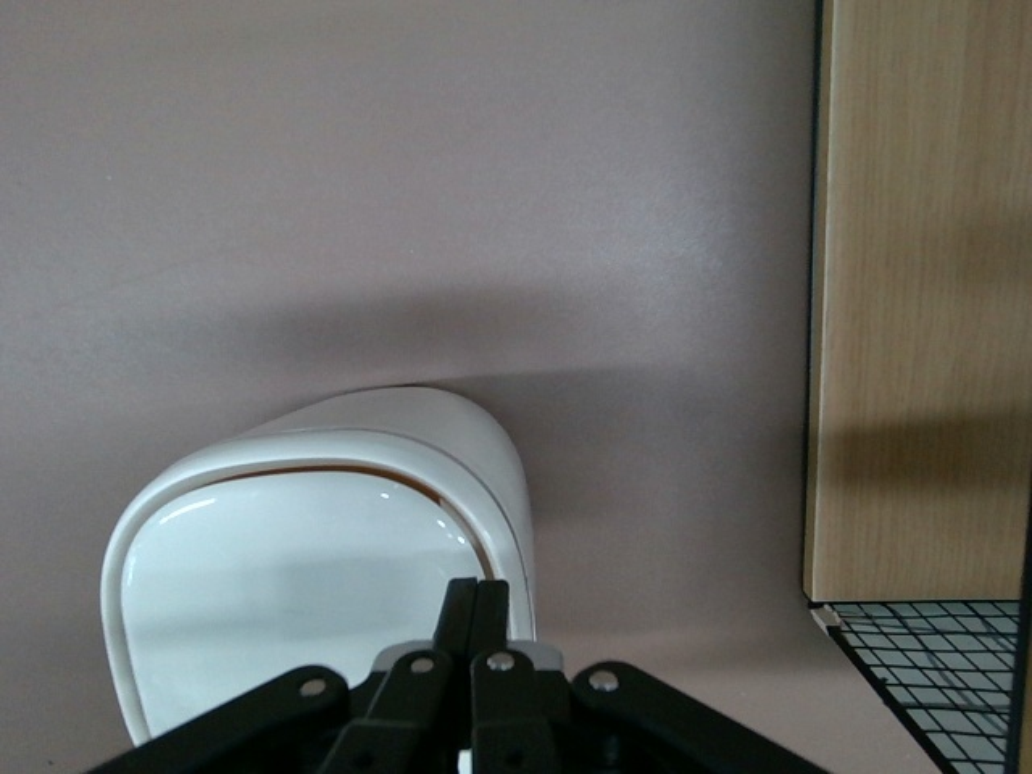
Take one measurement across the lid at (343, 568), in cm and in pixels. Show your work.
Real size ~ 10.9 cm
Edge pixels: (124, 624), (469, 537)
Size in pixels = sqrt((469 - 124)**2 + (624 - 537)**2) = 356 px
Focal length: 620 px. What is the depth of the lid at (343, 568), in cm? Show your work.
Depth = focal length * real size / size in pixels = 620 * 10.9 / 356 = 19.0 cm
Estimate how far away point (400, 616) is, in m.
0.183
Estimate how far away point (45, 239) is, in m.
0.306
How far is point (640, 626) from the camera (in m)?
0.325
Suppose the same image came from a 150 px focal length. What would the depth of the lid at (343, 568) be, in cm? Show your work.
Depth = focal length * real size / size in pixels = 150 * 10.9 / 356 = 4.6 cm
